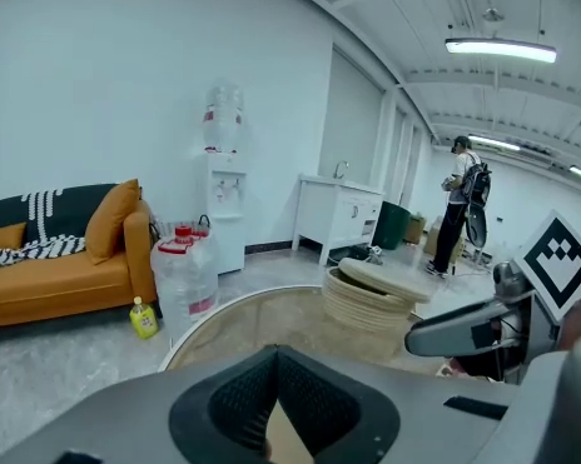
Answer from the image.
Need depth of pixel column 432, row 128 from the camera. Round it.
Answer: 3.88 metres
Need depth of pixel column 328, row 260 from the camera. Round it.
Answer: 1.87 metres
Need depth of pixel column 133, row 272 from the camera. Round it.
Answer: 0.62 metres
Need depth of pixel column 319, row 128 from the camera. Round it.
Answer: 1.95 metres
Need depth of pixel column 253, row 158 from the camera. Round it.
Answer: 1.57 metres
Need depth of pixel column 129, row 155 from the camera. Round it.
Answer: 0.96 metres
